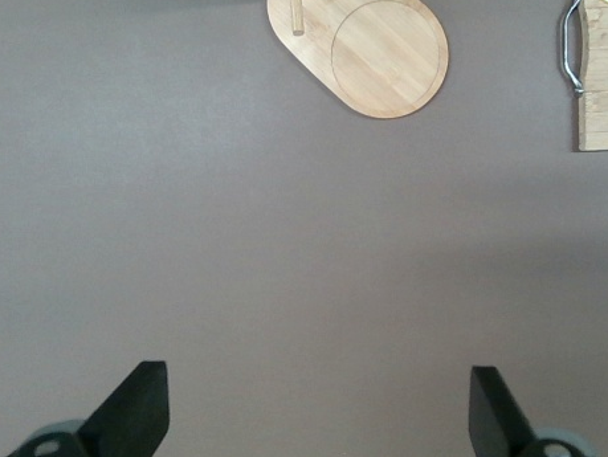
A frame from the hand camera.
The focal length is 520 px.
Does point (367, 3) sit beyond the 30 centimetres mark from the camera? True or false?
True.
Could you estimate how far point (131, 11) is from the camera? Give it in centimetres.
57.6
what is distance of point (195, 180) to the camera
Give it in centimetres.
59.9
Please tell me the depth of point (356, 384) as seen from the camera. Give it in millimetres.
620
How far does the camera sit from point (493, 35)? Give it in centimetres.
54.3
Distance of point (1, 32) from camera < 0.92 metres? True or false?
True.
